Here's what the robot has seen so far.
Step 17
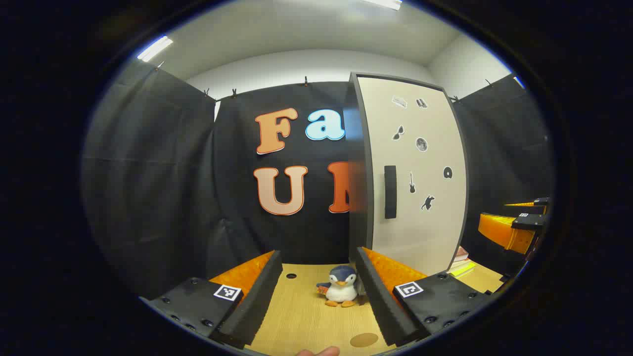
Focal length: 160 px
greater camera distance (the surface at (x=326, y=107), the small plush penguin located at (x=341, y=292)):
the surface at (x=326, y=107)
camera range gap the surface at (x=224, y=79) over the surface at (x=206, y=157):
136 mm
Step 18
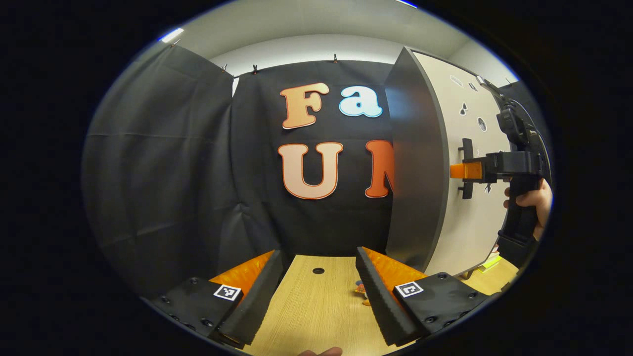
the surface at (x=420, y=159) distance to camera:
361 mm
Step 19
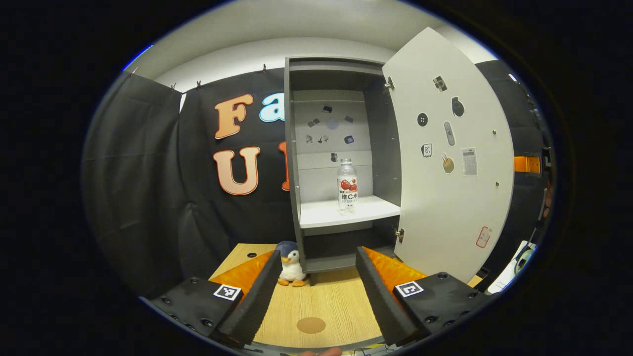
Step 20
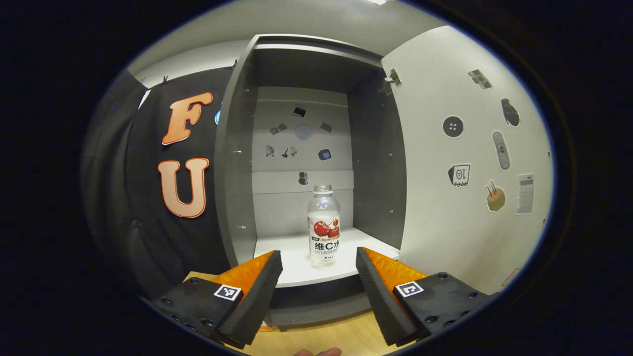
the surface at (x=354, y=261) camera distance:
306 mm
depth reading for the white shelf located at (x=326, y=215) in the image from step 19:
506 mm
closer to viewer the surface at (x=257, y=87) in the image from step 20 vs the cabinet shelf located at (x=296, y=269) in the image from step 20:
the cabinet shelf located at (x=296, y=269) in the image from step 20
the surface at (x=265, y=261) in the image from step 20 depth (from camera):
119 mm
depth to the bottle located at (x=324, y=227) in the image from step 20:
275 mm
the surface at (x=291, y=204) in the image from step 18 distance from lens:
816 mm
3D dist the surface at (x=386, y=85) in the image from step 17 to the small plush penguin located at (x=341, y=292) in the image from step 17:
848 mm
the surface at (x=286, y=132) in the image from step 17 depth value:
910 mm
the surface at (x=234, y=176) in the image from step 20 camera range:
247 mm
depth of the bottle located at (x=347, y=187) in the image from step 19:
476 mm
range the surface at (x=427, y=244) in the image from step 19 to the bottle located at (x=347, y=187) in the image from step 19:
309 mm
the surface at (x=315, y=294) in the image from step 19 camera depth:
446 mm
